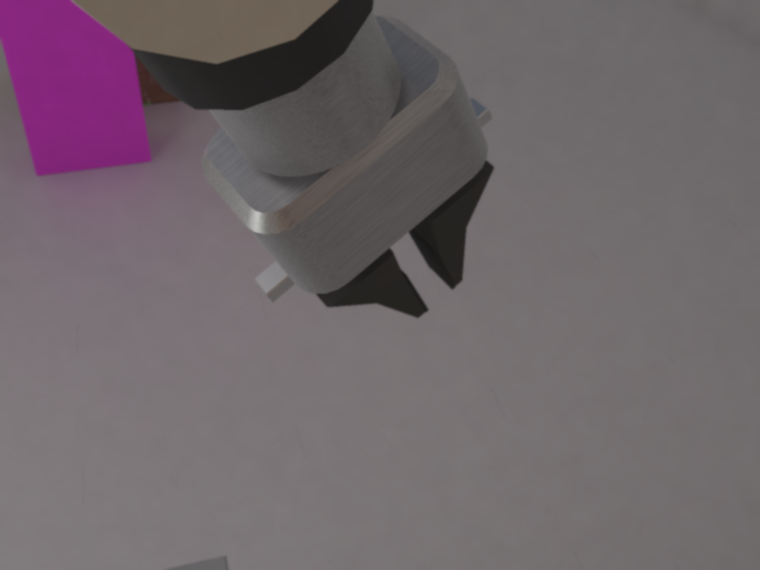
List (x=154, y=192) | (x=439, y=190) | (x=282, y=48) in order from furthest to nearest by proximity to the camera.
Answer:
(x=154, y=192)
(x=439, y=190)
(x=282, y=48)

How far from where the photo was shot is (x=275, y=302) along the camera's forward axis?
1.804m

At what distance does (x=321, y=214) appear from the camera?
0.926ft

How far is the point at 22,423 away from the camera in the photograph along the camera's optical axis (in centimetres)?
155.4

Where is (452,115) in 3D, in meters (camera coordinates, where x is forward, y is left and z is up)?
(0.289, -0.023, 0.053)

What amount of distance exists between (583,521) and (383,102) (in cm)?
126.3

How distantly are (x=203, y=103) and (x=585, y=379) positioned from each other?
4.881ft

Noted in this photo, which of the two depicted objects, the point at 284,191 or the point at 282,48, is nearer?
the point at 282,48

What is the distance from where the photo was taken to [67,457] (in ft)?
4.918

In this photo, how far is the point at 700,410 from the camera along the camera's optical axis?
1.603m

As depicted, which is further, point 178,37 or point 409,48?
point 409,48

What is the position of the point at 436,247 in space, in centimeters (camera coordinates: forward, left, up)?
(35.2, -2.2, 1.4)

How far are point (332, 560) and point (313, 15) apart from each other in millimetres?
1243

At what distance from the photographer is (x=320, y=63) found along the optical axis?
0.238 m

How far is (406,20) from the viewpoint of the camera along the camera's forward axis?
2838 millimetres

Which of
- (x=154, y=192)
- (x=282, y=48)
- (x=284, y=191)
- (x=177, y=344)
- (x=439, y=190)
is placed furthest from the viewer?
(x=154, y=192)

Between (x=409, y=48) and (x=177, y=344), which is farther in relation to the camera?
(x=177, y=344)

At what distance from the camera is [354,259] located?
305mm

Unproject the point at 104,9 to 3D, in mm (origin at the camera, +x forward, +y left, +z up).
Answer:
(176, 53, 53)

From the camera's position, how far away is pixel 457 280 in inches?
15.00

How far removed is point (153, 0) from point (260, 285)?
0.158 meters

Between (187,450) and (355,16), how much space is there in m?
1.355

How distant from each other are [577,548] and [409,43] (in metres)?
1.220
